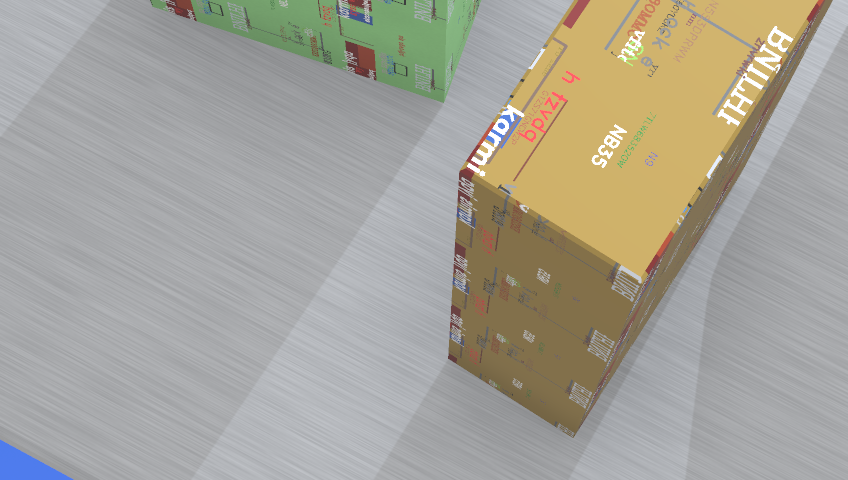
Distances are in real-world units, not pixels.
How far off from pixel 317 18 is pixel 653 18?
0.165 meters

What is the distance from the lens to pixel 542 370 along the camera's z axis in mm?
480

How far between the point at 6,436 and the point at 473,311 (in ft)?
0.468

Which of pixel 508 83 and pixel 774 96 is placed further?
pixel 508 83

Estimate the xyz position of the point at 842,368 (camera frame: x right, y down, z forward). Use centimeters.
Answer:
(11.1, 3.4, 53.8)

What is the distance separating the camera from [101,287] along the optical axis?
543mm

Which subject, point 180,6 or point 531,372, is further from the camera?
point 180,6

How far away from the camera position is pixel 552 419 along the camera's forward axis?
52.6 cm

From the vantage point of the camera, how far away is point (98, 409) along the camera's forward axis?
53.5 centimetres

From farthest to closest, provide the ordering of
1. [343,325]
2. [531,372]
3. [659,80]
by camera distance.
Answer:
[343,325] > [531,372] > [659,80]

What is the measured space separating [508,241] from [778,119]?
0.183 meters

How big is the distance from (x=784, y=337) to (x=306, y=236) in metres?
0.130

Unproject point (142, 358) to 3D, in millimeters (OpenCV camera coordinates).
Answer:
(-74, 31, 538)

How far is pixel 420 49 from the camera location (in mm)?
521

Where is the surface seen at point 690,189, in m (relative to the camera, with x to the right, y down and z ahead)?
(0.048, -0.009, 0.368)

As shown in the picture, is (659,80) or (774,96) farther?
(774,96)

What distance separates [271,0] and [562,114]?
0.170 m

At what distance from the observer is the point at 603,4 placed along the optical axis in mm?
377

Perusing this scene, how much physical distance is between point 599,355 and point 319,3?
133 millimetres

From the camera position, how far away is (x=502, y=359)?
0.497m

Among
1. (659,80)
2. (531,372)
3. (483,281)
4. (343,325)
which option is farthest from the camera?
(343,325)

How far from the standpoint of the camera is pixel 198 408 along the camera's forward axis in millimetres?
535

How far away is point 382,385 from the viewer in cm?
53.7
